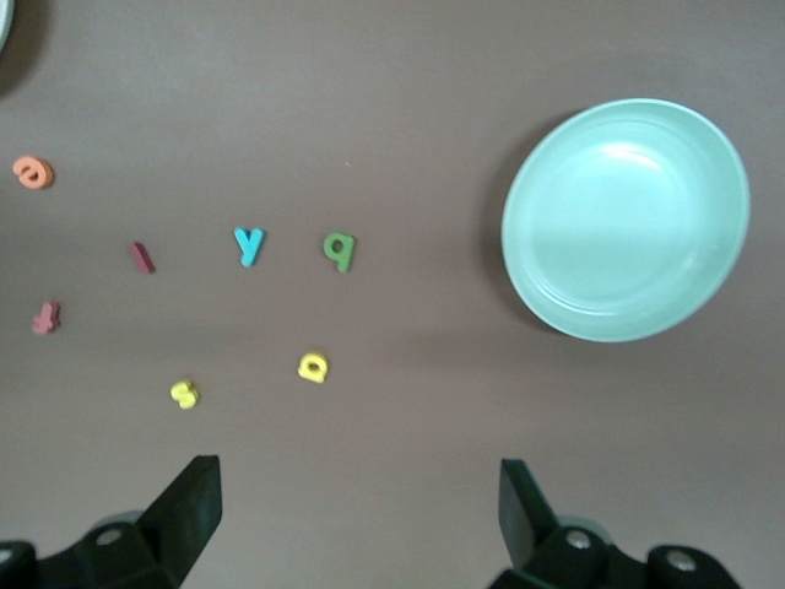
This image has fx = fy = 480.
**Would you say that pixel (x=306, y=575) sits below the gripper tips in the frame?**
Yes.

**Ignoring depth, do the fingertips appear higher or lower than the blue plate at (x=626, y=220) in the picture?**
Lower.

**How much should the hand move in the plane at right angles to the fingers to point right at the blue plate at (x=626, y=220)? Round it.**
0.21 metres right and 0.10 metres up.

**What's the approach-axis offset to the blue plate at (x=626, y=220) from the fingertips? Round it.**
0.25 metres.

